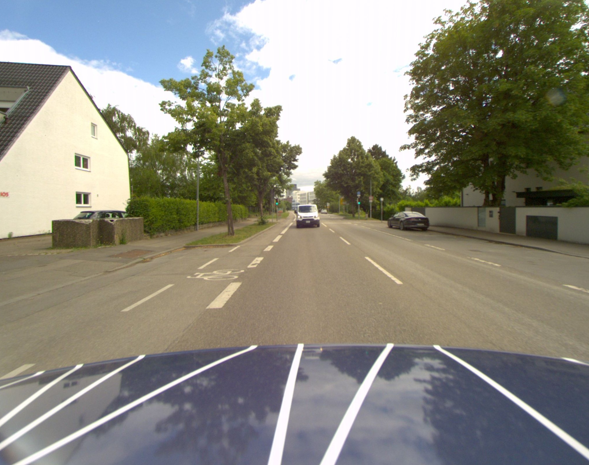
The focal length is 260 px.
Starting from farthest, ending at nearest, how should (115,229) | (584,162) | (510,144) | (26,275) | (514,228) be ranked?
1. (584,162)
2. (514,228)
3. (510,144)
4. (115,229)
5. (26,275)

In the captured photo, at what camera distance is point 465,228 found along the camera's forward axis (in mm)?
18864

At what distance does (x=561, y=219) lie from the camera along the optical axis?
38.1 ft

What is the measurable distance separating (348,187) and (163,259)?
37033 mm

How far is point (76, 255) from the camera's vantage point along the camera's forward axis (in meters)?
9.55

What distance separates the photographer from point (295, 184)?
5791cm

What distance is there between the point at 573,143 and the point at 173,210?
70.7 feet

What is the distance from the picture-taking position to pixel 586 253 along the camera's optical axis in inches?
380

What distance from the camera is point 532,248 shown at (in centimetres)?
1079

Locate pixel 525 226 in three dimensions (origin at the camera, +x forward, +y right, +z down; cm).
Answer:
(1362, 1214, -32)

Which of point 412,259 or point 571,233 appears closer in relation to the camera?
point 412,259

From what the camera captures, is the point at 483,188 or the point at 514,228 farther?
the point at 483,188

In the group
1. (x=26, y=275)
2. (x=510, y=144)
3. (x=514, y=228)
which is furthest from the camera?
(x=514, y=228)

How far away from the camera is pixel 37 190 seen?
16.0 m

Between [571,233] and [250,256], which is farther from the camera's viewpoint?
[571,233]

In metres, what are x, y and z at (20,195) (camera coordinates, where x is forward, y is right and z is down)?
(14.88, -15.08, -2.06)

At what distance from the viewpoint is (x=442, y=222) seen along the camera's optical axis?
21973 millimetres

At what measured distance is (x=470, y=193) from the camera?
80.9ft

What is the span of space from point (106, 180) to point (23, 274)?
60.3 ft

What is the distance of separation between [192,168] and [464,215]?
1266 inches

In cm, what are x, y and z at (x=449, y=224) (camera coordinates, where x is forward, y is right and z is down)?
(2094, 1247, -66)

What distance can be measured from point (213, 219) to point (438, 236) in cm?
1672

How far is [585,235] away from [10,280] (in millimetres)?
19400
